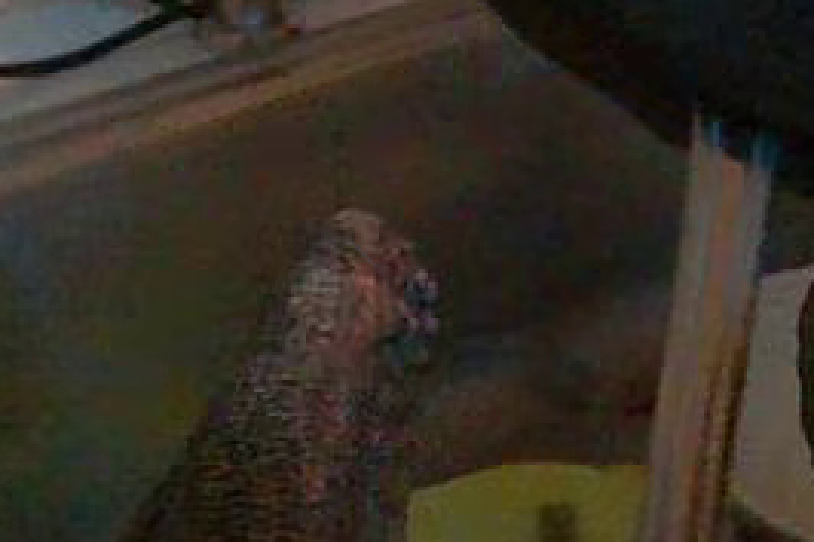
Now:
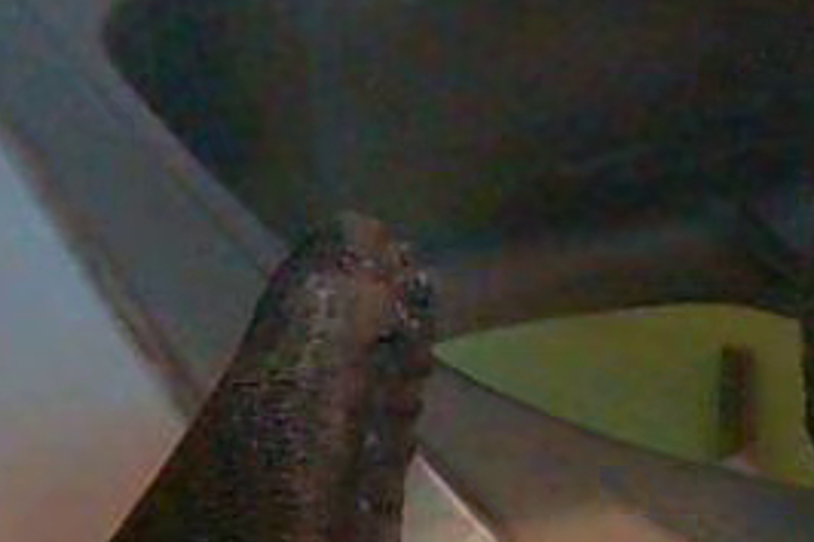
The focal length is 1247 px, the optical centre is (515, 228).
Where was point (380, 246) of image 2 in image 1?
on the gripper
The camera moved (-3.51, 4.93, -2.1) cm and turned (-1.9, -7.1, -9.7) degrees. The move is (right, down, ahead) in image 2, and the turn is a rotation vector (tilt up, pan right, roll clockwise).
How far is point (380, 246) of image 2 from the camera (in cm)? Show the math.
In image 1: it moves with the camera, so can't triangulate
Depth by eye ~ 9.7 cm
